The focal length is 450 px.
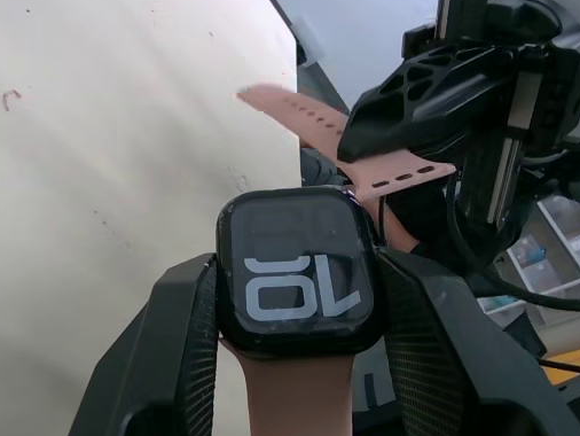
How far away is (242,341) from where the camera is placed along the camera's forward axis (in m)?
0.09

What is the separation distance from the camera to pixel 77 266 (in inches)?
6.01

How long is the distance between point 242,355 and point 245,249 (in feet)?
0.07

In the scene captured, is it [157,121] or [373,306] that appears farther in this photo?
[157,121]

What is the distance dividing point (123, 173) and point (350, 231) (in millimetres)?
131

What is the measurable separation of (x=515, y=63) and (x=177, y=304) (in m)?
0.12

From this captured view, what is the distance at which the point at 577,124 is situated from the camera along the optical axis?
0.15 meters

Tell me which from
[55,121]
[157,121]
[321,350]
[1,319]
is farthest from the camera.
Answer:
[157,121]

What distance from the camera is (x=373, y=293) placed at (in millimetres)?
91

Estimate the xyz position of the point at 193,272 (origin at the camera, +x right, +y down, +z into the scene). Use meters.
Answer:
(-0.018, 0.010, 0.084)

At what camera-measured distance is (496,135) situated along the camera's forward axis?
148mm

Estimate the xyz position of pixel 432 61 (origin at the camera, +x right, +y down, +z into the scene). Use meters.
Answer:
(0.043, -0.047, 0.136)

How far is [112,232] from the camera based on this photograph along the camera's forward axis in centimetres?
17.5

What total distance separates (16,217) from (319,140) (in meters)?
0.10

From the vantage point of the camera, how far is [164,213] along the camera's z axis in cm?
20.9

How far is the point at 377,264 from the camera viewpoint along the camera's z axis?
0.10 metres

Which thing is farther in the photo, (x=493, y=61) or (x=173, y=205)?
(x=173, y=205)

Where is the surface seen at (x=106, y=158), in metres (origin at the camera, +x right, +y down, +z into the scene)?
(-0.080, -0.026, 0.191)

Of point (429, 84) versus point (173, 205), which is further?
point (173, 205)

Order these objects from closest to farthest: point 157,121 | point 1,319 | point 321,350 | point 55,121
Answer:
point 321,350 < point 1,319 < point 55,121 < point 157,121

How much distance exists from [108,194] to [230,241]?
106 mm

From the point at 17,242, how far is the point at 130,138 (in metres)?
0.09

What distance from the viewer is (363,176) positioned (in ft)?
0.40
